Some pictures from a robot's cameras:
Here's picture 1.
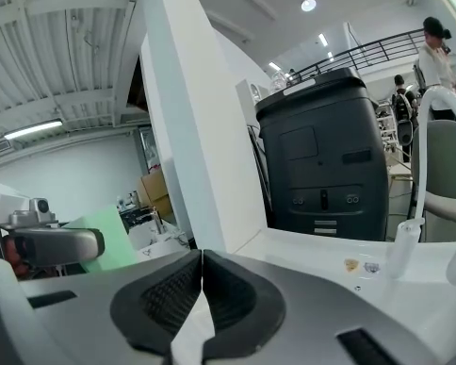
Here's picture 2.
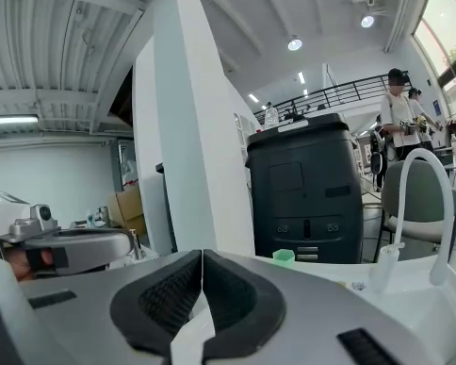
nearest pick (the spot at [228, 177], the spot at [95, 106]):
spot at [228, 177]
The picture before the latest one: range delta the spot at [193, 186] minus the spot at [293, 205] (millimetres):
-188
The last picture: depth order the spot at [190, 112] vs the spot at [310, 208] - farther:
spot at [310, 208]
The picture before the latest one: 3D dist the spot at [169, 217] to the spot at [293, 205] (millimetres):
1217
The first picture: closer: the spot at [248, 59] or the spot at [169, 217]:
spot at [169, 217]
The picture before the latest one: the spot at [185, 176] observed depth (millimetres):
501
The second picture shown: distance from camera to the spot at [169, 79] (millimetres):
426
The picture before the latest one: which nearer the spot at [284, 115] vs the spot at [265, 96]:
spot at [284, 115]
